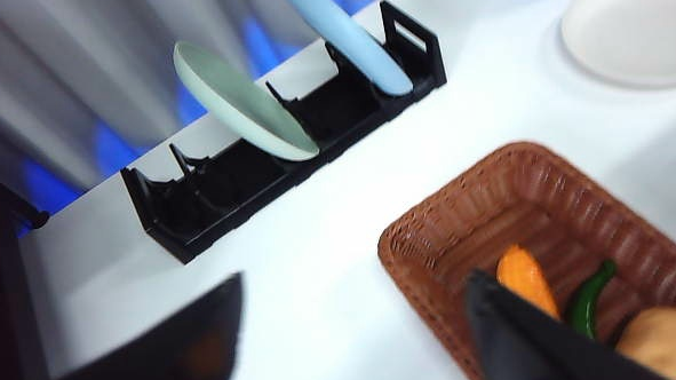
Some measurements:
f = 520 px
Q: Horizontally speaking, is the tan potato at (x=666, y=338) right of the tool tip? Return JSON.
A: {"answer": true}
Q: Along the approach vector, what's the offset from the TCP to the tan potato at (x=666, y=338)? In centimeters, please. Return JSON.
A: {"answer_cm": 19.3}
